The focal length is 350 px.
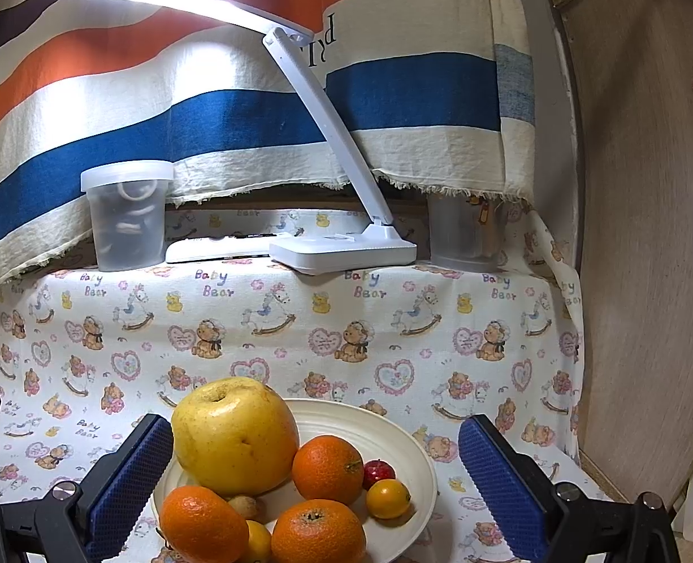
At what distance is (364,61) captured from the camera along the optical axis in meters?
0.261

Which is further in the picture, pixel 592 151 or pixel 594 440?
pixel 592 151

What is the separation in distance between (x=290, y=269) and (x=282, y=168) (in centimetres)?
14.0

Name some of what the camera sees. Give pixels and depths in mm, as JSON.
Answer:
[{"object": "cream bowl", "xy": [373, 421], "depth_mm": 275}, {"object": "bear-print cloth", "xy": [260, 331], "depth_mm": 295}]

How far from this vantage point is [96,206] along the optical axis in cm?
27.2

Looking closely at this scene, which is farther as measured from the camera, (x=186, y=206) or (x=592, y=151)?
(x=186, y=206)

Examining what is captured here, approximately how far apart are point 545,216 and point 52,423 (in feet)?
1.878

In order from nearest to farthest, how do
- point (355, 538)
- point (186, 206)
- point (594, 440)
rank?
point (355, 538) < point (594, 440) < point (186, 206)

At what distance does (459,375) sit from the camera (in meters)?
0.294

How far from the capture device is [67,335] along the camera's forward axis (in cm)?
27.8

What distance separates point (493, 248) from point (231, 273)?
24.6cm

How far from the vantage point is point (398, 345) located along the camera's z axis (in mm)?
307

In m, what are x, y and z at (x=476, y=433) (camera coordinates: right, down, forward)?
(0.041, 0.046, 0.095)

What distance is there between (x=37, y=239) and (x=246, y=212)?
247mm

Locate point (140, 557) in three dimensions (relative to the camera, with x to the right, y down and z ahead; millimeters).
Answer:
(-121, 163, 130)

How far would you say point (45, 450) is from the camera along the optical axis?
196mm

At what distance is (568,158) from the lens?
0.311 m

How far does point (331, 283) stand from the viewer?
0.972ft
